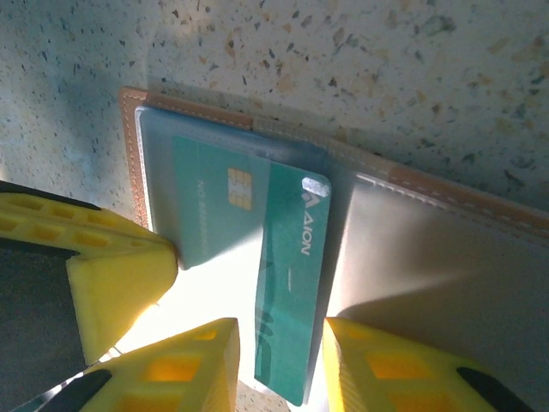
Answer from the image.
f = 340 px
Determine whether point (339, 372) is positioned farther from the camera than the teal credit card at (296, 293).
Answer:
nope
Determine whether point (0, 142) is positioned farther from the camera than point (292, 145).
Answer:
yep
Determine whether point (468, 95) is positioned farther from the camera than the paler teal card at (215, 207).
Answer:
nope
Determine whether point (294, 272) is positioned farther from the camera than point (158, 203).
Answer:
nope
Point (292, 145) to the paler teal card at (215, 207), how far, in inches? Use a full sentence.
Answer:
The straight-line distance between point (292, 145) and the paler teal card at (215, 207) is 1.3 inches.
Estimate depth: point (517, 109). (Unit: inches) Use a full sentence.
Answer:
Looking through the camera, point (517, 109) is about 2.4 inches away.
